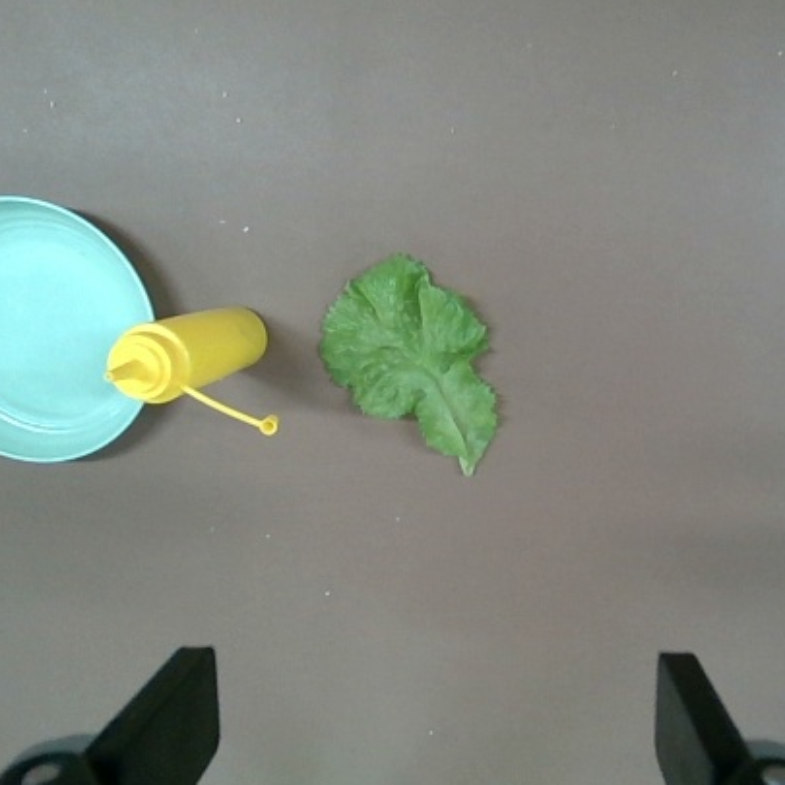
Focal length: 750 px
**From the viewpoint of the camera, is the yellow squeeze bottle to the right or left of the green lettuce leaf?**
Left.

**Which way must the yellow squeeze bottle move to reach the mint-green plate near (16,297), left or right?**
Left.

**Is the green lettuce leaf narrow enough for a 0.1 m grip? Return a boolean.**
False

